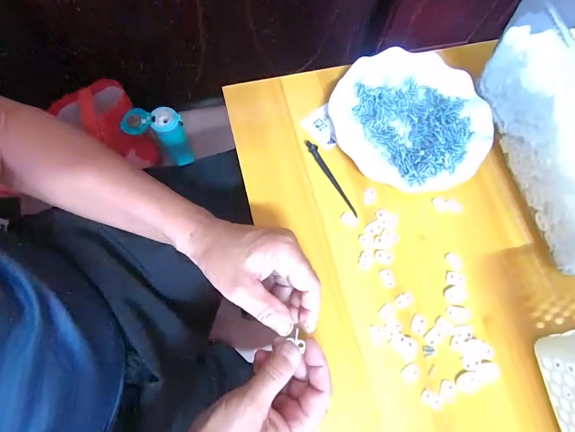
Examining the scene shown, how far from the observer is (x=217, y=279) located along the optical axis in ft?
0.906

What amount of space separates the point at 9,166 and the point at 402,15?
0.775 m

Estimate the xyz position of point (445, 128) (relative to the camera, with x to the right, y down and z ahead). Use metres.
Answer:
(0.187, -0.104, 0.389)

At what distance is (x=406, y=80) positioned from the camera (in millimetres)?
412

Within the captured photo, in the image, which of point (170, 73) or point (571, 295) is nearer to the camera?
point (571, 295)

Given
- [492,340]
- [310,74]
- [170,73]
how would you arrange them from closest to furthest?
1. [492,340]
2. [310,74]
3. [170,73]

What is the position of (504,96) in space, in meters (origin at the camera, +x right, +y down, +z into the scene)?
(0.239, -0.131, 0.362)

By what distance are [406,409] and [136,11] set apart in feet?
2.406

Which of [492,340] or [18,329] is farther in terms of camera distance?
[492,340]

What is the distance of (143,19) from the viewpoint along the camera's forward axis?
0.608 meters

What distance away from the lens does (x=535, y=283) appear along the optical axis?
0.361m

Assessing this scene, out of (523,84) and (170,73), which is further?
(170,73)

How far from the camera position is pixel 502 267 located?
1.190ft

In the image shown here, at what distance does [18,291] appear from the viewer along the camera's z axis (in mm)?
276

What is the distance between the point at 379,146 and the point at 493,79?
146 mm

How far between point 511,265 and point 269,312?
279 millimetres

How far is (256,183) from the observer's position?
387 millimetres

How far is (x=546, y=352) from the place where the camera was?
1.053 feet

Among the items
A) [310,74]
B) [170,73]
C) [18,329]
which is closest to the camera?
[18,329]

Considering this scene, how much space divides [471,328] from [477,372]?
0.135 ft

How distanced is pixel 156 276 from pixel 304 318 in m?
0.220

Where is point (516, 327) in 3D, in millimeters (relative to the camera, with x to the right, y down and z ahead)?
(242, 118, 347)
